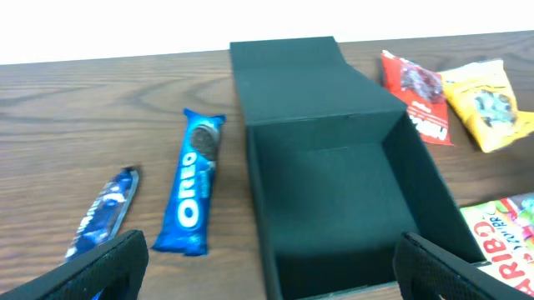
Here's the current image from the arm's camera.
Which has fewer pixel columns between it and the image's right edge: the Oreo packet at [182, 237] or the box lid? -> The box lid.
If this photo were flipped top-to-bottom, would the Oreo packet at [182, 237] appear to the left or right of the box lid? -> Left.
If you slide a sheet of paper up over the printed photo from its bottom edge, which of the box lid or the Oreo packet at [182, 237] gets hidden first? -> The Oreo packet.
